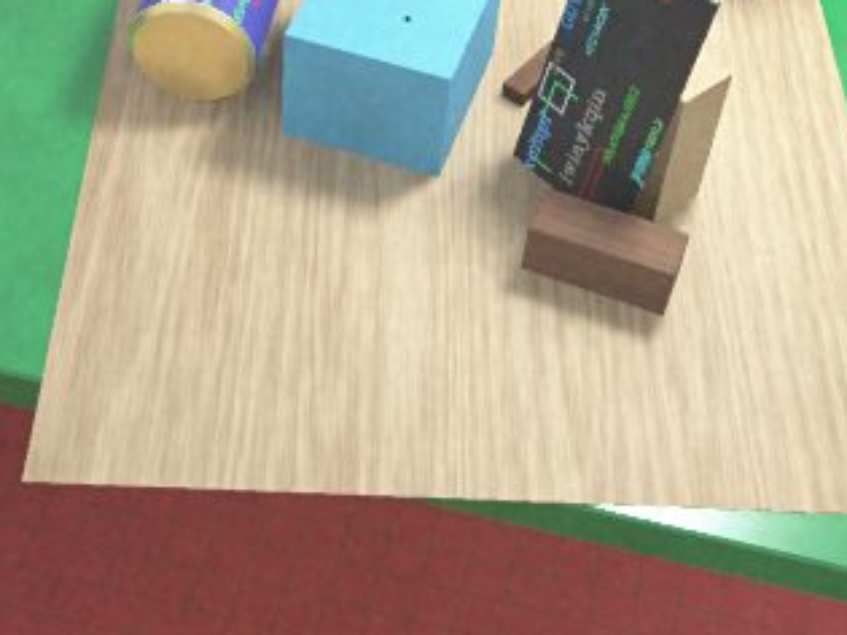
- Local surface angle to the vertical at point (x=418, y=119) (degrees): 0
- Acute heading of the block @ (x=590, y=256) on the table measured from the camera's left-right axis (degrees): 21
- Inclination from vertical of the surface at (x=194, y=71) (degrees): 0
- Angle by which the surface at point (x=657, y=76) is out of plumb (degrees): 13
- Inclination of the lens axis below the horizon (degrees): 51
